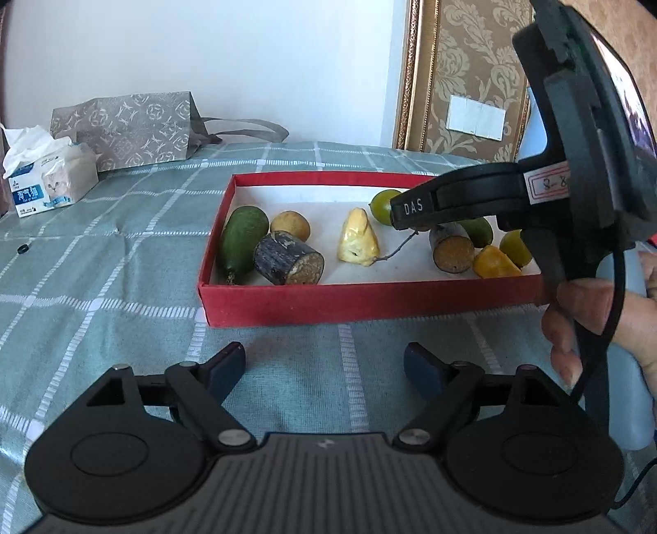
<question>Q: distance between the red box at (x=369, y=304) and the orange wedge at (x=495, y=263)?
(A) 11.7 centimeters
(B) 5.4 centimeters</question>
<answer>A</answer>
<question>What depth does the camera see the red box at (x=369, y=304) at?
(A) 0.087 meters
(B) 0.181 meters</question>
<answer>B</answer>
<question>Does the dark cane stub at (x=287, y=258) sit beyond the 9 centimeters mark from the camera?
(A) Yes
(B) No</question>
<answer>A</answer>
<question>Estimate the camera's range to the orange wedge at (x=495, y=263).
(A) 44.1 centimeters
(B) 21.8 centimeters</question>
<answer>B</answer>
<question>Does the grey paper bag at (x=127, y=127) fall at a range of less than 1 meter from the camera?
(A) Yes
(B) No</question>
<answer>A</answer>
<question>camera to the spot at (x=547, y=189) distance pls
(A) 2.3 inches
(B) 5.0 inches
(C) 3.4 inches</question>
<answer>C</answer>
